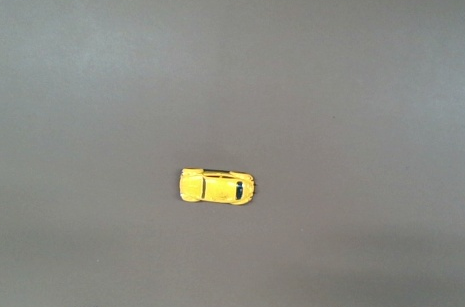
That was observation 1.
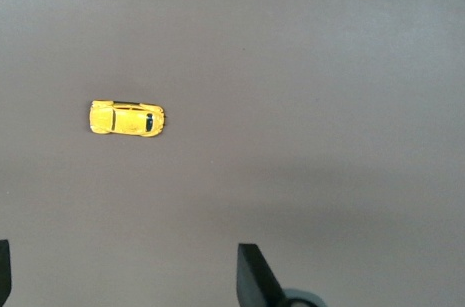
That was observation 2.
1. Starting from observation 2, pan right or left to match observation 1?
Left.
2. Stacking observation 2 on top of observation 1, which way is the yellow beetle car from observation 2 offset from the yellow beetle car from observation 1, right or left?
Left.
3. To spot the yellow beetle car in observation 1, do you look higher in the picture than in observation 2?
No.
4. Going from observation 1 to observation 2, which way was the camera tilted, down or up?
Down.
